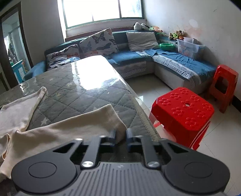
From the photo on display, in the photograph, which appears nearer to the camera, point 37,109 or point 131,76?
point 37,109

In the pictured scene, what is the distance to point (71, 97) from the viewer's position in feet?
0.882

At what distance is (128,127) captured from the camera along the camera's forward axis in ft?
0.590

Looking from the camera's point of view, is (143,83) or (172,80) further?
(143,83)

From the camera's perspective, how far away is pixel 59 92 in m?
0.301

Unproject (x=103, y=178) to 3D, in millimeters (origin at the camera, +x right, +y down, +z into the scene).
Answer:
(-8, 35, 45)

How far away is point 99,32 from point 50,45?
952 millimetres

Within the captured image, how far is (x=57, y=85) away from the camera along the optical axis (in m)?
0.341

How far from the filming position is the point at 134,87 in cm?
152.5

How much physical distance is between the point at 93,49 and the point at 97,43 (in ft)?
0.400

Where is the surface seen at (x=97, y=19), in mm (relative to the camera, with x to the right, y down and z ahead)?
(-569, -2087, 2105)

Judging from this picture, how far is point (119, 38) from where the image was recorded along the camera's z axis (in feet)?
5.953

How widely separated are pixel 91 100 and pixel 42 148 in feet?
0.489

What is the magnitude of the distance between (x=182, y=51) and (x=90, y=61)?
1.592m

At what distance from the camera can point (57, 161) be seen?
2.08 inches

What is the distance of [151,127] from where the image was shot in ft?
0.573

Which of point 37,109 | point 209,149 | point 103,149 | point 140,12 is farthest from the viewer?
point 140,12
